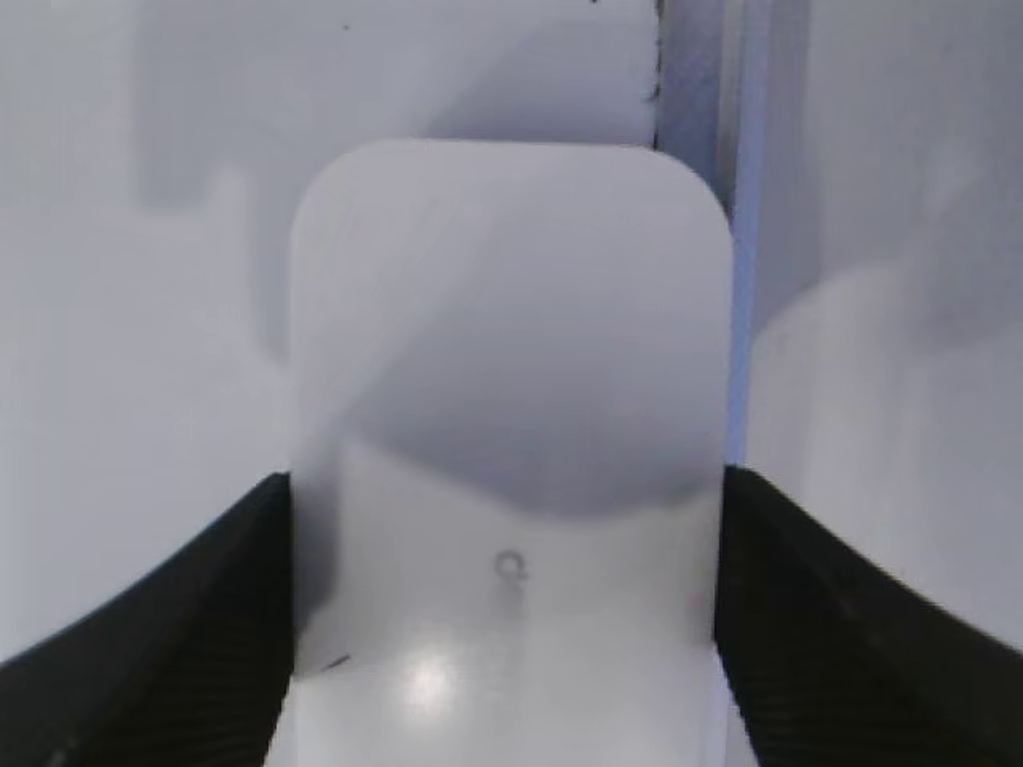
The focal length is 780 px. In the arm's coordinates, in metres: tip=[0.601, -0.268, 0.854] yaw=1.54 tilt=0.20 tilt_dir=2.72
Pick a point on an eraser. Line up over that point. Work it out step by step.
Eraser: pixel (512, 401)
Going straight down, the gripper lands at: (507, 518)
Offset right in the picture ~ -0.001 m
Offset up in the picture ~ 0.022 m
Picture right, in the arm's axes = (cos(yaw), sin(yaw)) = (cos(1.54), sin(1.54)) = (0.031, 1.000)
Picture up, in the arm's axes = (-sin(yaw), cos(yaw)) = (-1.000, 0.031)
Move = offset right * picture right + offset up * picture up = -0.001 * (0.031, 1.000) + 0.022 * (-1.000, 0.031) = (-0.022, 0.000) m
Target = tip + move = (0.601, -0.268) + (-0.022, 0.000) = (0.579, -0.268) m
Distance to move = sqrt((-0.022)**2 + 0.000**2) = 0.022 m
Lined up before the move (within 0.02 m)? 0.022 >= 0.02, so no
